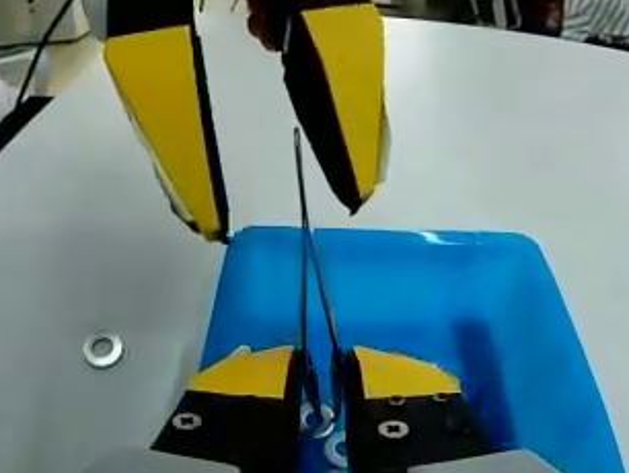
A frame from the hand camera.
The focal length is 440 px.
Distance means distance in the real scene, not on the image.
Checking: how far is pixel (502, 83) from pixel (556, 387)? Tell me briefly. The estimated distance from pixel (556, 387) to pixel (502, 83) is 0.383 m.
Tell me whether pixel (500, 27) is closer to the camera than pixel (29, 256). no
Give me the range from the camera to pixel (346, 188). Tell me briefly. In camera coordinates, pixel (346, 188) has a depth of 0.102 m.
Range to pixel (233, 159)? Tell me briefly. Measured from the camera, pixel (233, 159) is 0.293 m away.
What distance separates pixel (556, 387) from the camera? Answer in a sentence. From the viewpoint of this photo, pixel (556, 387) is 0.128 m away.
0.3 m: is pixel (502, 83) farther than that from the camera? yes
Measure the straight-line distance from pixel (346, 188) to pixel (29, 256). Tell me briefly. The distance separating pixel (346, 188) and pixel (29, 256) is roughly 0.205 m.
